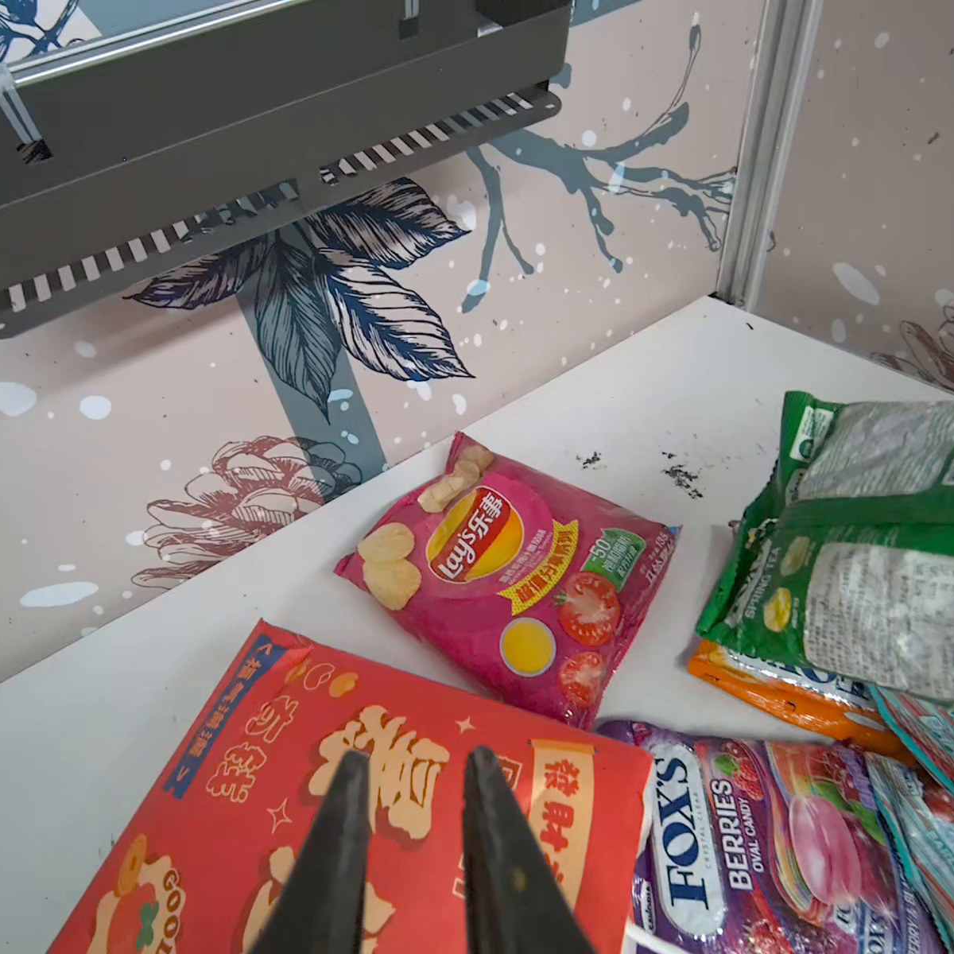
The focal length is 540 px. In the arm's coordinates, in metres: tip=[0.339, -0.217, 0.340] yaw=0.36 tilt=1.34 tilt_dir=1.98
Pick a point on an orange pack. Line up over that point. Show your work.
Orange pack: pixel (784, 698)
Going straight down, the gripper lands: below the image
Gap right in the image ≈ 0.207 m
Gap up in the image ≈ 0.147 m
Image right, in the arm's axes = (cos(yaw), sin(yaw)) = (cos(0.36), sin(0.36)) = (0.936, 0.352)
Image up, in the arm's axes = (-sin(yaw), cos(yaw)) = (-0.352, 0.936)
Move = gap right * image right + gap up * image up = 0.207 * (0.936, 0.352) + 0.147 * (-0.352, 0.936) = (0.142, 0.210) m
Goal = tip + move = (0.339, -0.217) + (0.142, 0.210) = (0.481, -0.007) m
Distance to move = sqrt(0.142^2 + 0.210^2) = 0.254 m
Lined up to begin with (within 0.02 m)? 0.254 >= 0.02, so no
